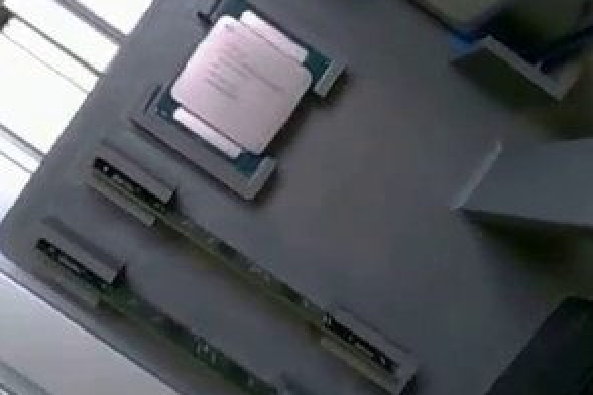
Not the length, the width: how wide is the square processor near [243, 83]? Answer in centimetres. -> 4 centimetres.
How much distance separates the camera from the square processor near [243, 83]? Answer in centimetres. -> 30 centimetres.
